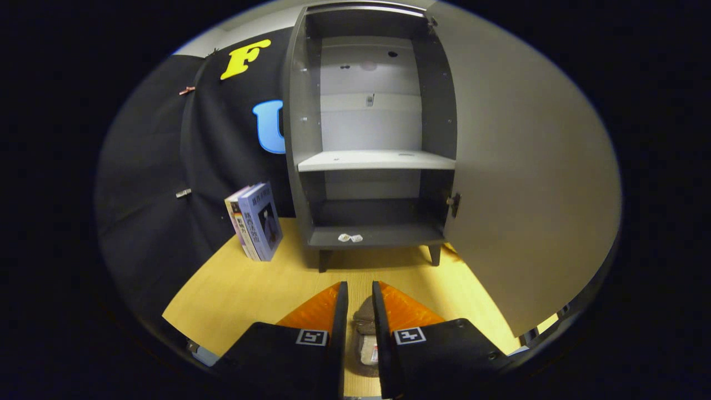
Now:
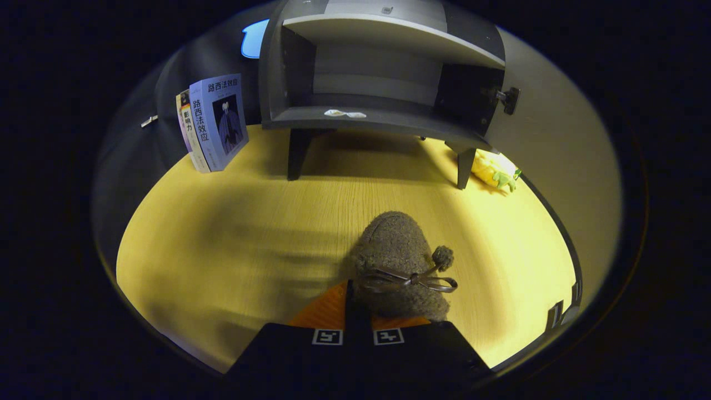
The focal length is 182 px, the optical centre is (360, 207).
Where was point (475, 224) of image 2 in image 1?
[442, 291]
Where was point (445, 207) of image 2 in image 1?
[422, 283]
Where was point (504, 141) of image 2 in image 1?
[453, 237]
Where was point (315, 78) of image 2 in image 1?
[326, 186]
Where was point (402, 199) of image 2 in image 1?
[392, 281]
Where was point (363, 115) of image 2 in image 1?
[361, 238]
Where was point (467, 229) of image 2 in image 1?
[435, 295]
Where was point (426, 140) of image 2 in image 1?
hidden
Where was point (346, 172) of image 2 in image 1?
[356, 265]
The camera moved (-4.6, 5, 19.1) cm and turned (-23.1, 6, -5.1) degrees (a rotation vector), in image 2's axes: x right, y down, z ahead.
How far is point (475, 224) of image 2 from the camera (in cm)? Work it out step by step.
In image 1: (442, 291)
Lens distortion: too large to triangulate
Depth: about 25.5 cm
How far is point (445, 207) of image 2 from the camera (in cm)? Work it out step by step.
In image 1: (422, 283)
Lens distortion: too large to triangulate
Depth: about 27.7 cm
